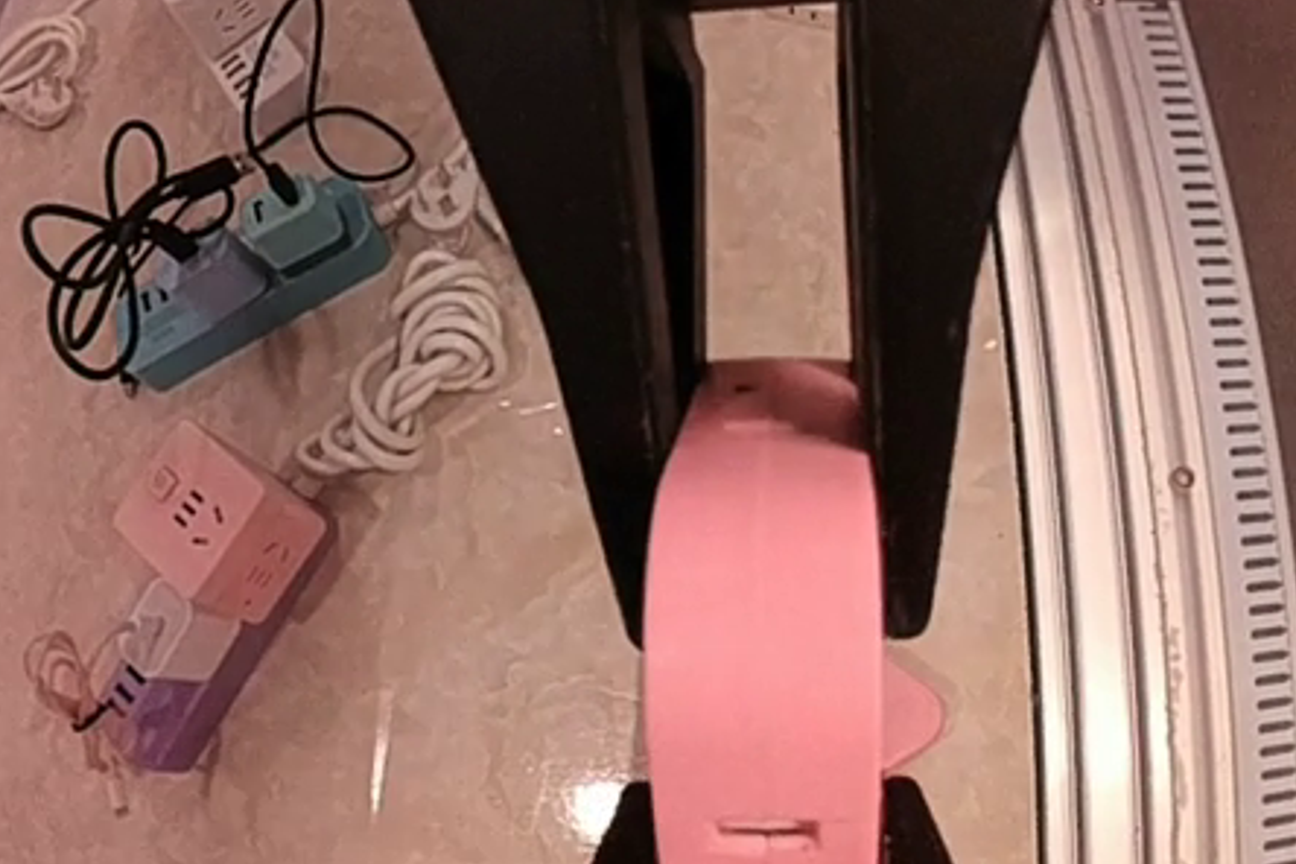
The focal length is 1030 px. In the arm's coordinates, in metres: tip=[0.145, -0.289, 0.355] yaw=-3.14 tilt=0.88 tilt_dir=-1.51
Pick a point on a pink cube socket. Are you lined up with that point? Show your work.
Pink cube socket: at (217, 521)
Where the gripper would land if it went straight down: (763, 821)
Gap right in the image: about -0.240 m
Gap up in the image: about 0.089 m
Image right, in the arm's axes = (cos(yaw), sin(yaw)) = (cos(-3.14), sin(-3.14)) = (-1.000, -0.002)
Image up, in the arm's axes = (-sin(yaw), cos(yaw)) = (0.002, -1.000)
Move = gap right * image right + gap up * image up = -0.240 * (-1.000, -0.002) + 0.089 * (0.002, -1.000) = (0.240, -0.089) m
Goal = tip + move = (0.145, -0.289) + (0.240, -0.089) = (0.385, -0.378) m
Distance to move = sqrt(0.240^2 + (-0.089)^2) = 0.256 m
Lined up (within 0.02 m)? 0.256 >= 0.02, so no
